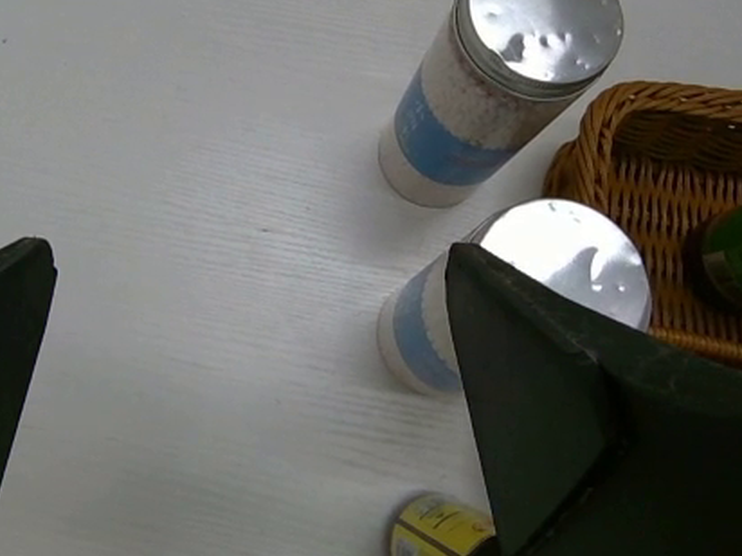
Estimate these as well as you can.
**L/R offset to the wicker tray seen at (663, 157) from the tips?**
Right: 21.7 cm

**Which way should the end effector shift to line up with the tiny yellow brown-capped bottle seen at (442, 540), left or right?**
Right

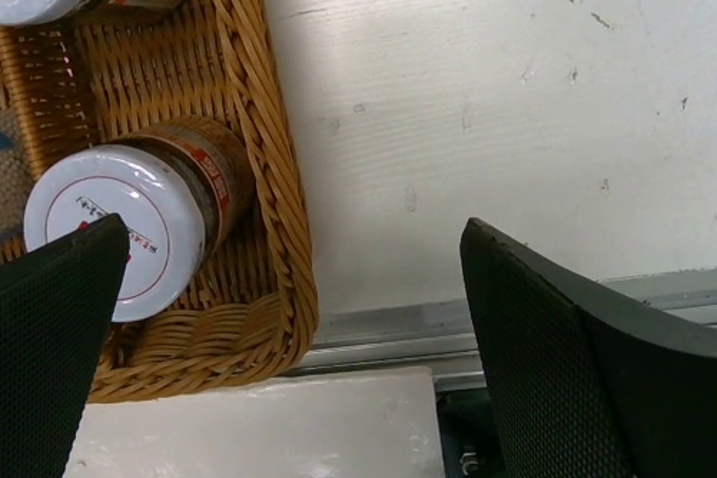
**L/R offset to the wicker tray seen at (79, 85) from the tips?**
Left: 11.0 cm

